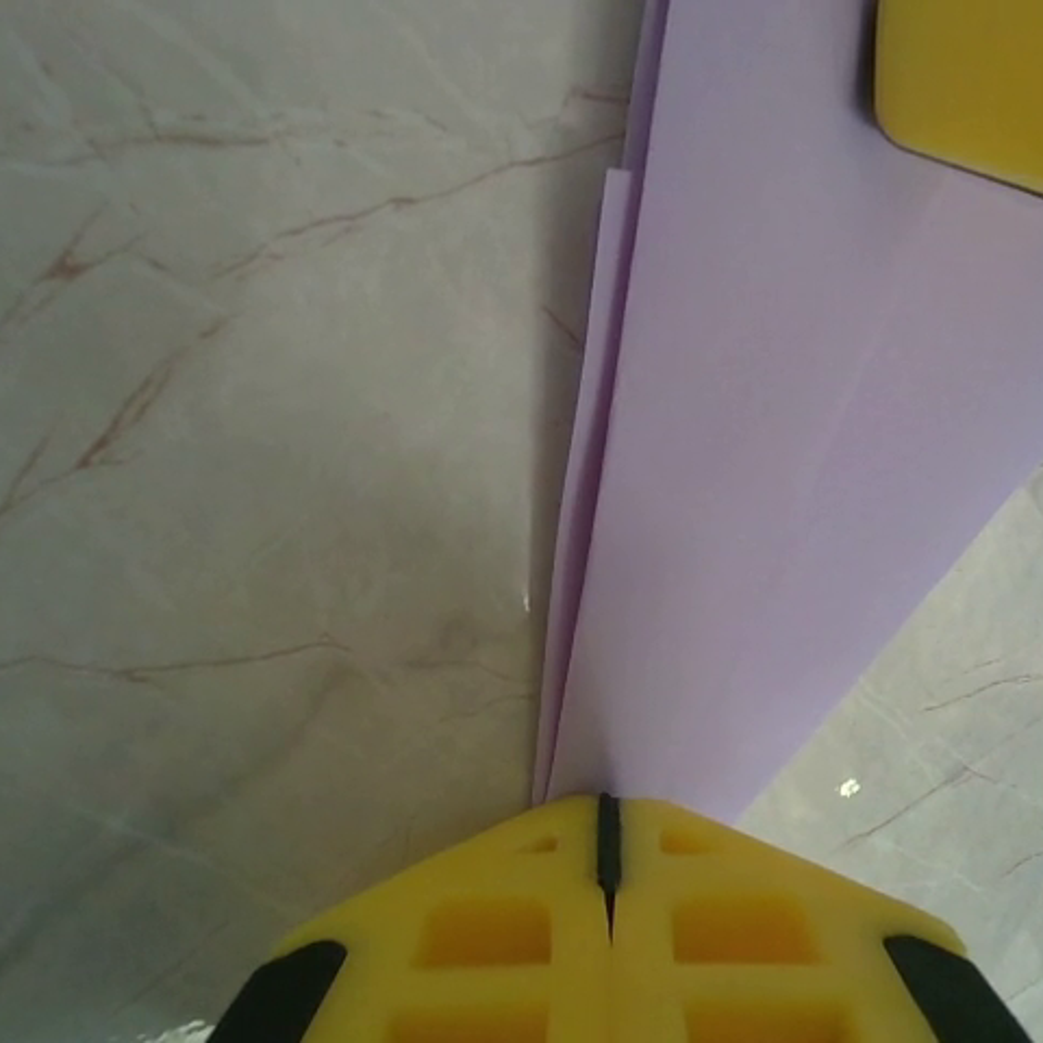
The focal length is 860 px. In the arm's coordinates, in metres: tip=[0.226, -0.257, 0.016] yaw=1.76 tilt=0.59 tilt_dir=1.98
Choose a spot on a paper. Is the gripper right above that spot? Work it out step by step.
Paper: at (833, 435)
Going straight down, the gripper lands at: (598, 835)
Offset right in the picture ≈ 0.030 m
Offset up in the picture ≈ 0.041 m
Picture right, in the arm's axes = (cos(yaw), sin(yaw)) = (cos(1.76), sin(1.76)) = (-0.188, 0.982)
Picture up, in the arm's axes = (-sin(yaw), cos(yaw)) = (-0.982, -0.188)
Move = offset right × picture right + offset up × picture up = 0.030 × (-0.188, 0.982) + 0.041 × (-0.982, -0.188) = (-0.046, 0.022) m
Target = tip + move = (0.226, -0.257) + (-0.046, 0.022) = (0.180, -0.235) m
Distance to move = √((-0.046)² + 0.022²) = 0.051 m
Lined up (within 0.02 m)? 0.051 ≥ 0.02, so no
